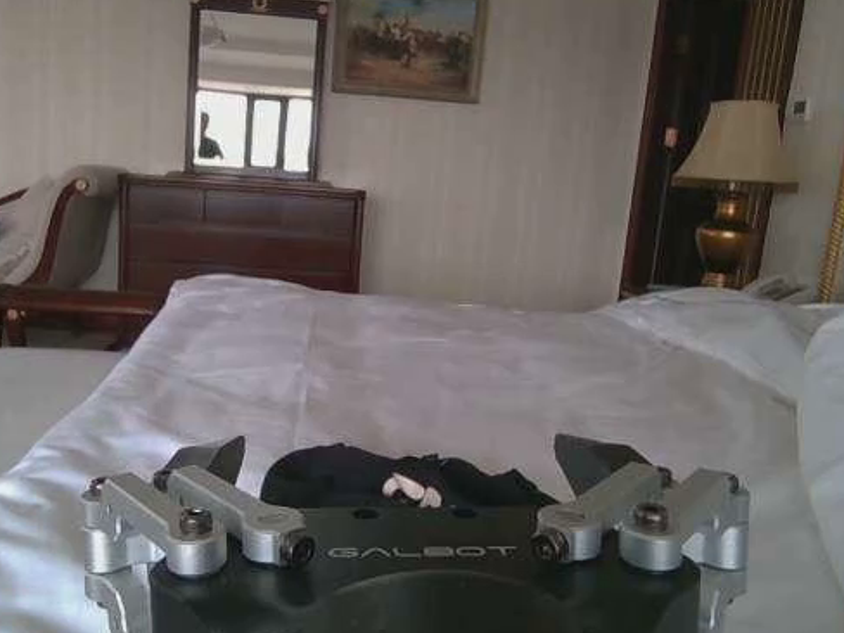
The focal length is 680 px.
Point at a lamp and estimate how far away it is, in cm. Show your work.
Pixel: (739, 154)
Edge pixels: (714, 102), (750, 245)
Span in the image = √((750 - 714)² + (245 - 102)²) = 147 px
Physical span ≈ 55.9 cm
Distance from the camera = focal length · physical span / span in the image = 680 · 55.9 / 147 = 258.6 cm
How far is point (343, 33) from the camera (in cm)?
361.2
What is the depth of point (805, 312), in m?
1.704
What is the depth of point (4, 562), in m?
0.498
